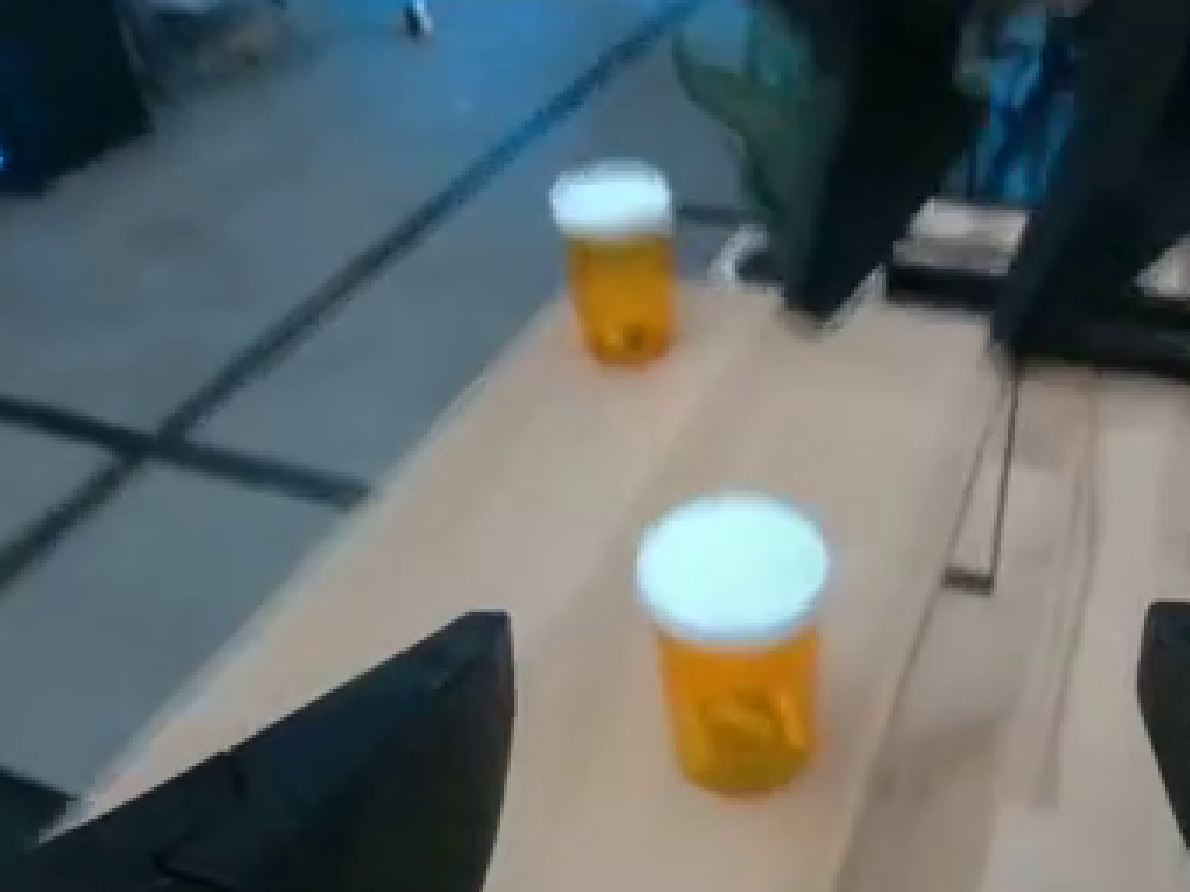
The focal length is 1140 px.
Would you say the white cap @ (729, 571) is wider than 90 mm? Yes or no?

no

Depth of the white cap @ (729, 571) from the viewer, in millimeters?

267 mm

